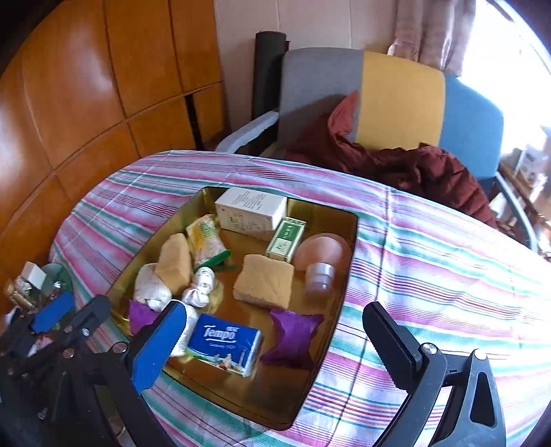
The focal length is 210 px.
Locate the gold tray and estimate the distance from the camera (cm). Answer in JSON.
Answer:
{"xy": [351, 248], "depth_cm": 25.3}

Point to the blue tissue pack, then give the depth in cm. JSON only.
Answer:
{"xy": [226, 344], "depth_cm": 19.4}

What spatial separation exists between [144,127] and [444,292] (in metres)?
1.162

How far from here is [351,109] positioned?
2.298ft

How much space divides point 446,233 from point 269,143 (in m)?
0.963

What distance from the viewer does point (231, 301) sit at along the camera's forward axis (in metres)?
0.262

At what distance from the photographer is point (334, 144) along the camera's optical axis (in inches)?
24.97

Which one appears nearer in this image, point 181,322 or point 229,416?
point 181,322

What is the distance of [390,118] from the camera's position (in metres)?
0.688

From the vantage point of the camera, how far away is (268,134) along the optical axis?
1.014 meters

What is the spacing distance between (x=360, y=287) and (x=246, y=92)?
134.1 centimetres

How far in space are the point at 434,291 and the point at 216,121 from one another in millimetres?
1385

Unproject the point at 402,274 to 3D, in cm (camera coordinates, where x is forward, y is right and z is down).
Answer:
(27.2, 19.2, 5.1)

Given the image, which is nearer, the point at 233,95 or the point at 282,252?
the point at 282,252

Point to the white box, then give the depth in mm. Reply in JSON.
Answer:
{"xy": [251, 210], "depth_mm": 293}

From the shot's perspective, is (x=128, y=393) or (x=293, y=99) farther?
(x=293, y=99)

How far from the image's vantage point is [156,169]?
1.846ft

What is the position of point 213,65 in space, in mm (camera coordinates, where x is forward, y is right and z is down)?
(945, -377, -1088)

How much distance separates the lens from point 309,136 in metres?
0.736

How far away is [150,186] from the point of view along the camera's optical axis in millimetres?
499
